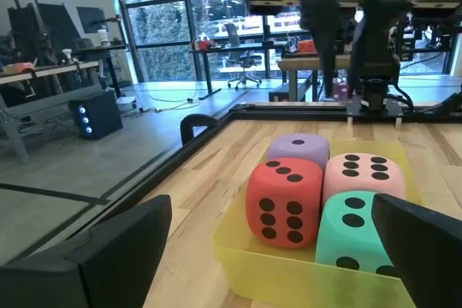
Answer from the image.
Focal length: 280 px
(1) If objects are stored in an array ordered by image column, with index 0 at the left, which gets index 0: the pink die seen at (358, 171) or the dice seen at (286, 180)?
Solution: the dice
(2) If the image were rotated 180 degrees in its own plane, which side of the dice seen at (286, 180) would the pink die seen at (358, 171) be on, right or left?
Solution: left
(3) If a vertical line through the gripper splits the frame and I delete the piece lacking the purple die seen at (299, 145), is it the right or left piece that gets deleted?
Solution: left
